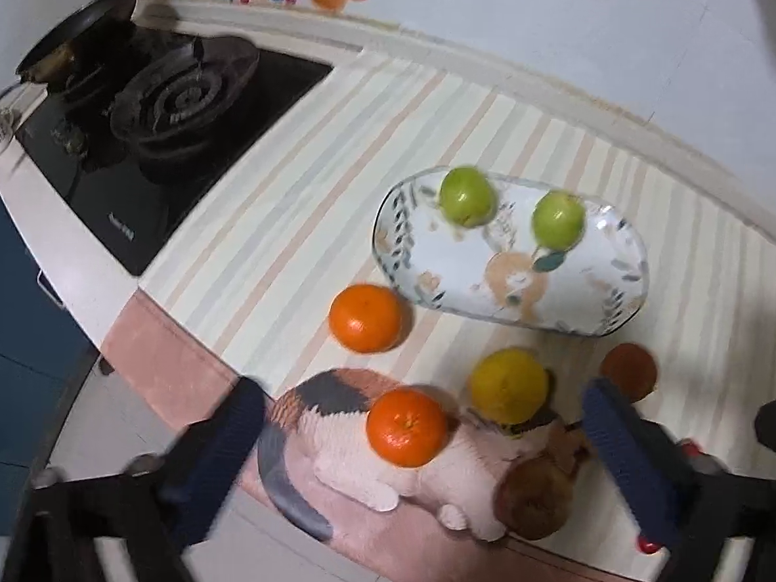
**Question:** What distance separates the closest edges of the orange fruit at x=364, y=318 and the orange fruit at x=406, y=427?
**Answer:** 3.7 cm

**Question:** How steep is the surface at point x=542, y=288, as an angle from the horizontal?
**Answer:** 3°

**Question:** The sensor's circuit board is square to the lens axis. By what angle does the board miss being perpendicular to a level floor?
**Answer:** 67°

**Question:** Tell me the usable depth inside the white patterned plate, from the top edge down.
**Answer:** 1.9 cm

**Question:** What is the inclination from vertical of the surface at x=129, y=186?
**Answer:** 90°

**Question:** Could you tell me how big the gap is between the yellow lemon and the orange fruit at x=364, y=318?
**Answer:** 6.7 cm

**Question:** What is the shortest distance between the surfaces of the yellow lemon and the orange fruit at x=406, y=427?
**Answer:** 2.3 cm

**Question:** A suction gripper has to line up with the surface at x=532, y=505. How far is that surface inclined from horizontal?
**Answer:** 7°

